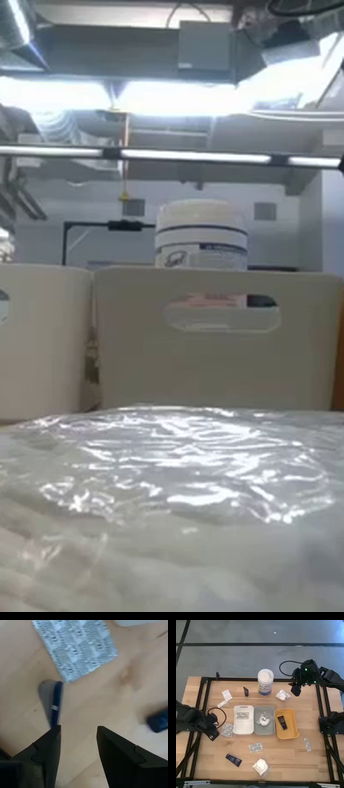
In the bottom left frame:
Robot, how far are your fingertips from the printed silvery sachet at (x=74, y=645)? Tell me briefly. 13.0 cm from the fingertips.
